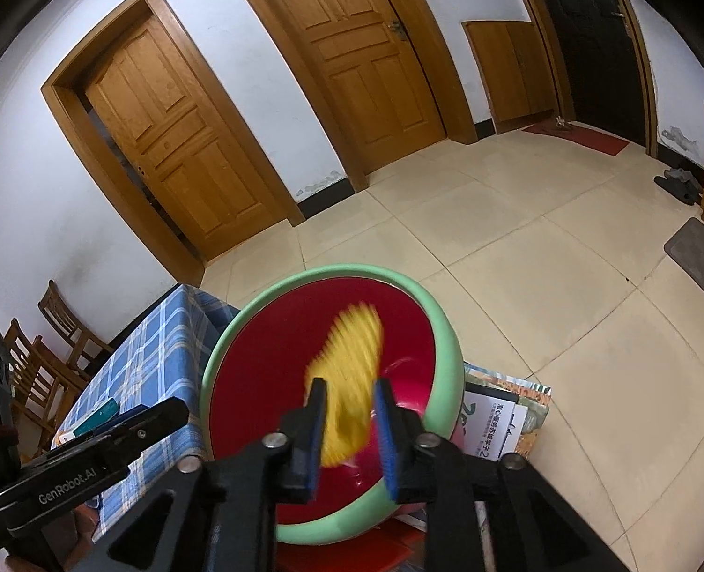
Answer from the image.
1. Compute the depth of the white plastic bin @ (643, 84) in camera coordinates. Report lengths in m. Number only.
not in the image
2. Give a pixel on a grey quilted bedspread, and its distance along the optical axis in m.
no grey quilted bedspread visible
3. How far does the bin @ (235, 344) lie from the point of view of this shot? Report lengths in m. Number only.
0.288
